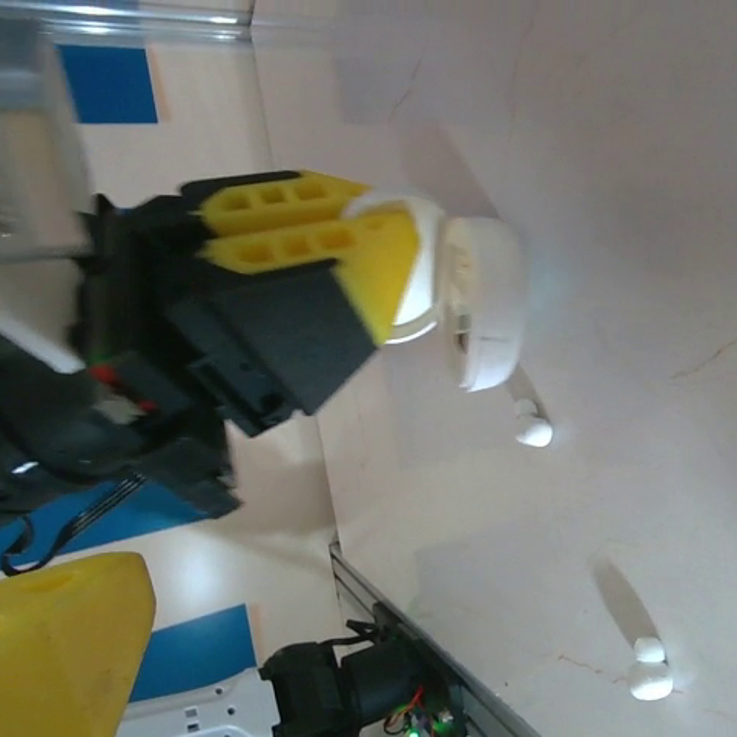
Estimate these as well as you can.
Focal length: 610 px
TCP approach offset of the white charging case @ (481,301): 3.5 inches
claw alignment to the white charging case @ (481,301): Right by 0.3 inches, up by 0.5 inches
